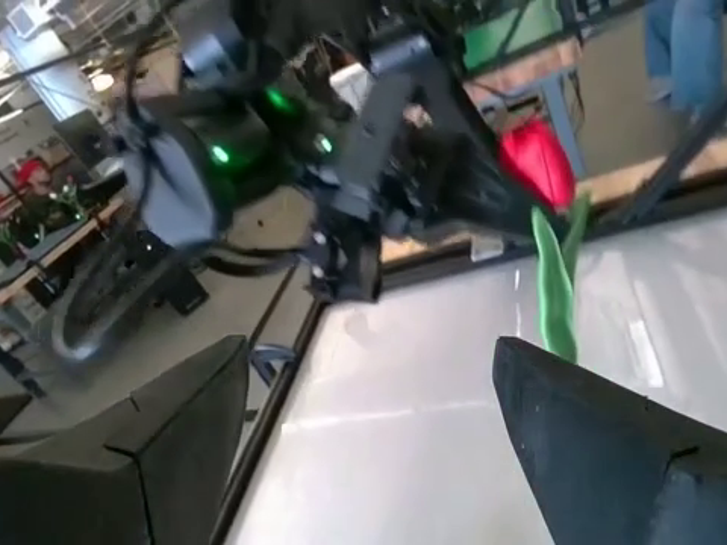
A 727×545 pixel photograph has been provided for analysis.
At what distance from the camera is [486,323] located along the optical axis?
66.1 centimetres

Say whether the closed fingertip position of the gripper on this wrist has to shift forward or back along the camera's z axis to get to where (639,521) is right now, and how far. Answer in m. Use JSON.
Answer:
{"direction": "back", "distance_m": 0.044}

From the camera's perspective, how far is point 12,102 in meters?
4.525

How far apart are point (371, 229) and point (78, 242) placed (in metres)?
3.726

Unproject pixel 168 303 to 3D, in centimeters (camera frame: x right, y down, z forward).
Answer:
(-152.0, 24.3, 373.7)

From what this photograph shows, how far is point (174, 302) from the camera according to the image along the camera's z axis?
3.408 metres

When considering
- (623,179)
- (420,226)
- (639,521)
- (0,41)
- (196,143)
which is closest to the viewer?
(639,521)

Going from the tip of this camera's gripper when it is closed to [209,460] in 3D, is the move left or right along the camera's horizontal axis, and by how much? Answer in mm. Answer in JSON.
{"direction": "left", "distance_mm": 29}

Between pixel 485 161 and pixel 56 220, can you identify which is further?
pixel 56 220

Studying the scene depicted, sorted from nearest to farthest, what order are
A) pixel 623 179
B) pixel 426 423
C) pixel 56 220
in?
pixel 426 423 < pixel 623 179 < pixel 56 220

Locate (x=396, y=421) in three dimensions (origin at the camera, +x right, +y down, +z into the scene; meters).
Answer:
(0.038, 0.180, 0.593)

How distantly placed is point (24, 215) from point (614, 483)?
168.58 inches

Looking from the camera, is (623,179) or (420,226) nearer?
(420,226)

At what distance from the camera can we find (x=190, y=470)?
0.072m

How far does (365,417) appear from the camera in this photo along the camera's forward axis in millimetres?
622

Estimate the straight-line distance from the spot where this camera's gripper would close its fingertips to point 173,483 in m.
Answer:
0.054

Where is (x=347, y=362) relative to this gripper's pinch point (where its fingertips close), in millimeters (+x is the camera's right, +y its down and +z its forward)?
(-28, 114, 618)

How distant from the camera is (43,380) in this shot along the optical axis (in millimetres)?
3358

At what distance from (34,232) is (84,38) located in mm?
2539

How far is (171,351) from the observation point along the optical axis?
3055mm

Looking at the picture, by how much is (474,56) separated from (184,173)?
1786mm

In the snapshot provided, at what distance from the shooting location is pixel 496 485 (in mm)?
472

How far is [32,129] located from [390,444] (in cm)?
536.0

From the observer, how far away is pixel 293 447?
637 millimetres

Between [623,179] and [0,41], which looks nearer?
[623,179]

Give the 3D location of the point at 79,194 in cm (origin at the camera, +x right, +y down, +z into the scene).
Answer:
(-219.1, -60.2, 364.4)

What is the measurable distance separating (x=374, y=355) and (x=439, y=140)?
1.654ft
